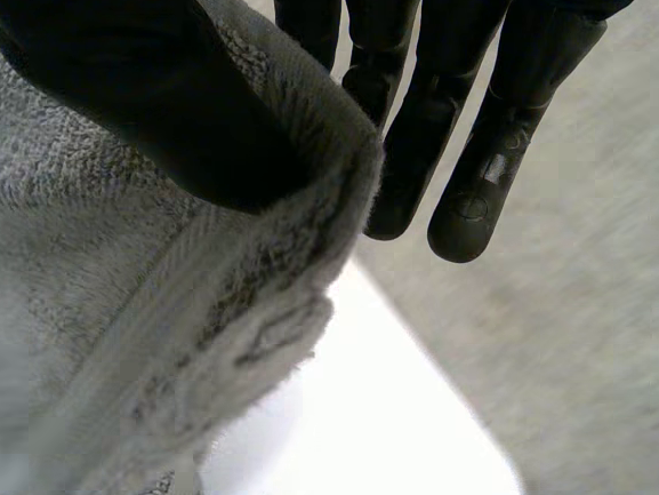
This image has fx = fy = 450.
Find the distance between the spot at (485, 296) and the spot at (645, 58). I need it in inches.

14.0in.

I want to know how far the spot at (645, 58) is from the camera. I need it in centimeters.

53.2cm.

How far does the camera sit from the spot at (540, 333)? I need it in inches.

25.5in.

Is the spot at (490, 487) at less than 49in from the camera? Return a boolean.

True

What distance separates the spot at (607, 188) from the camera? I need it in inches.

22.7in.

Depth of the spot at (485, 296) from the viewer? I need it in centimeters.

67.7cm.

